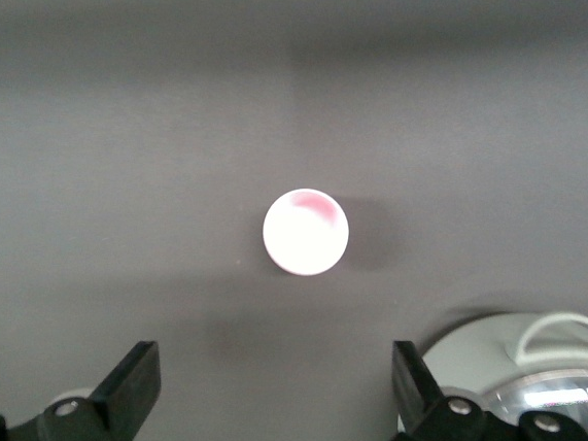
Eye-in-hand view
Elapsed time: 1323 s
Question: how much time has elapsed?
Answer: 1323 s have elapsed.

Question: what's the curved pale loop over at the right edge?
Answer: It looks like a handle on a pale, rounded item.

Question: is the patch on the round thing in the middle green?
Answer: No, it's pink.

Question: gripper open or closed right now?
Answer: The gripper is open, with its fingers spread apart.

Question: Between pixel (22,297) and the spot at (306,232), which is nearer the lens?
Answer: spot at (306,232)

